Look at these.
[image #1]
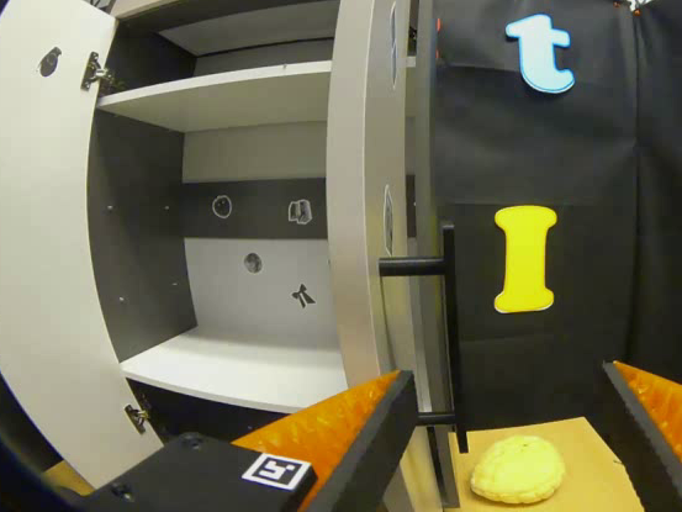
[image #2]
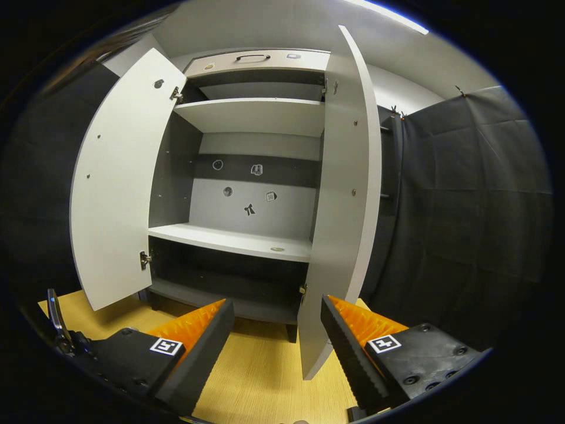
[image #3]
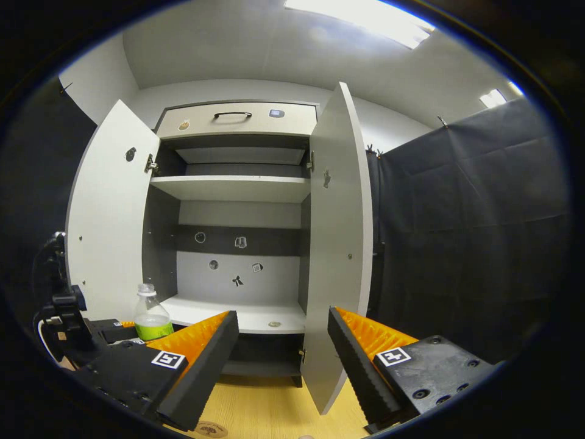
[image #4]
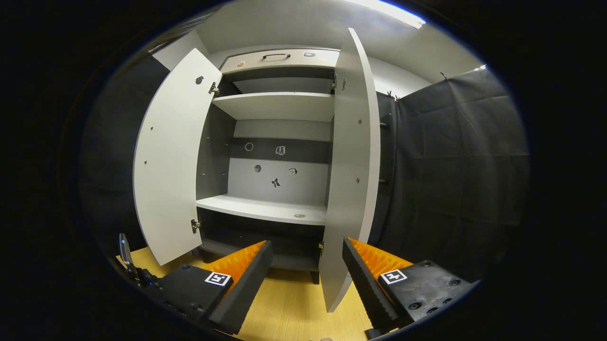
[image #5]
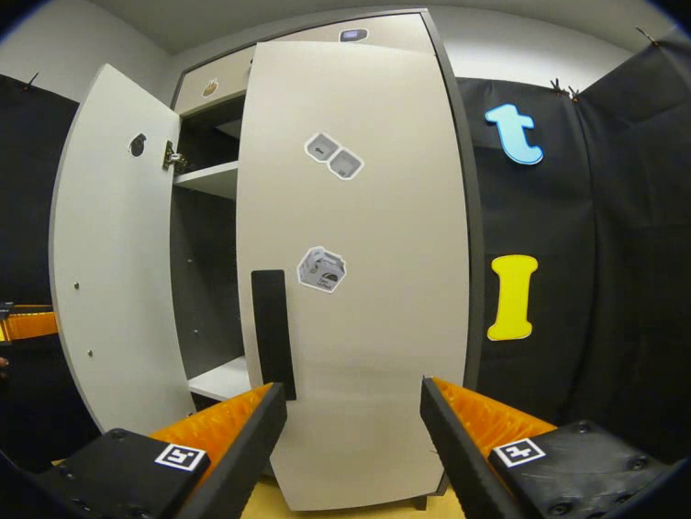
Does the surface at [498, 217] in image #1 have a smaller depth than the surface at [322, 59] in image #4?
Nope
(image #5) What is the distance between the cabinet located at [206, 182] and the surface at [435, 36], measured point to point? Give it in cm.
49.3
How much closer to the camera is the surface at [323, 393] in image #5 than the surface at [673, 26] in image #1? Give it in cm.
28.5
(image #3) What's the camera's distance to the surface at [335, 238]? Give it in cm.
32.1
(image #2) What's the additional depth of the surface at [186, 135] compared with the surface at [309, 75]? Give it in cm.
12.0
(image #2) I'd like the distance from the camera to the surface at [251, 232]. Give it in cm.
69.6
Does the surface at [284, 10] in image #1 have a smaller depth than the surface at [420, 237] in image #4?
Yep
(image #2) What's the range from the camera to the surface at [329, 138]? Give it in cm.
35.9
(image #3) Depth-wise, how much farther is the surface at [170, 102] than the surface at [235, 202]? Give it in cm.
55.0
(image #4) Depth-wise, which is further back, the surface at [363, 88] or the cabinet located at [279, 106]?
cabinet located at [279, 106]
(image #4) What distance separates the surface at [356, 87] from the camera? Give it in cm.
21.3
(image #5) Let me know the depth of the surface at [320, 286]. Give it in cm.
30.6
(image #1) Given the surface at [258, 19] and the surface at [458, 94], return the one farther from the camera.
surface at [458, 94]
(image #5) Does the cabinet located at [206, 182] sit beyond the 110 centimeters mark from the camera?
Nope
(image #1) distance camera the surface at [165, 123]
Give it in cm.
64.5
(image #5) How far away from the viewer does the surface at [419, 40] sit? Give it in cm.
32.4
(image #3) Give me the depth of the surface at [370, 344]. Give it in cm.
8.3
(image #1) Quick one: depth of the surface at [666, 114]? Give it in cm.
68.7
